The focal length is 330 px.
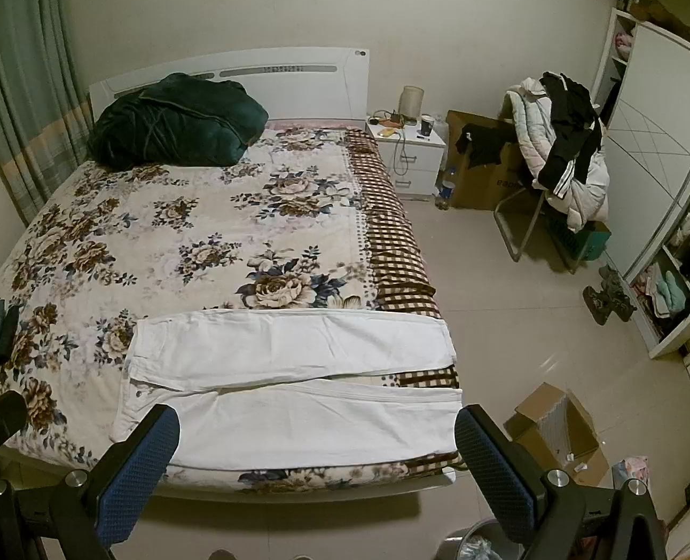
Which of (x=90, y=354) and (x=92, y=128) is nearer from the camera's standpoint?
(x=90, y=354)

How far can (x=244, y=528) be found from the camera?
31.50 inches

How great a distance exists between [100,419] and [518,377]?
161.7 centimetres

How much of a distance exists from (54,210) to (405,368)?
1635 millimetres

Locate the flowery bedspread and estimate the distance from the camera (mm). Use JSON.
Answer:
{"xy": [191, 228], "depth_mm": 1043}

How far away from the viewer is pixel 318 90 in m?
1.745

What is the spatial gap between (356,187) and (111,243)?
3.172 ft

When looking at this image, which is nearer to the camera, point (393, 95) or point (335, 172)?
point (335, 172)

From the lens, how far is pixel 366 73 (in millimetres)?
1720

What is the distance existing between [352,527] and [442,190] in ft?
6.373

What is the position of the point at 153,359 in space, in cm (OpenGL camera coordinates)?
(-48.2, -19.1, -70.8)

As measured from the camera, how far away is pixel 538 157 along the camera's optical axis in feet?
4.846

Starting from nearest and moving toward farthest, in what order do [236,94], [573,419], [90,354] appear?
[90,354] < [573,419] < [236,94]

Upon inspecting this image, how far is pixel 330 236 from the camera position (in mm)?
1056

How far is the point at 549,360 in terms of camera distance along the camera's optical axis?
4.673 ft

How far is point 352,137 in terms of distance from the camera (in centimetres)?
166.0

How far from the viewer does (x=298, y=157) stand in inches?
57.02

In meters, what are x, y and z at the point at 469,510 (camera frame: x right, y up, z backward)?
(0.476, -0.813, -0.912)
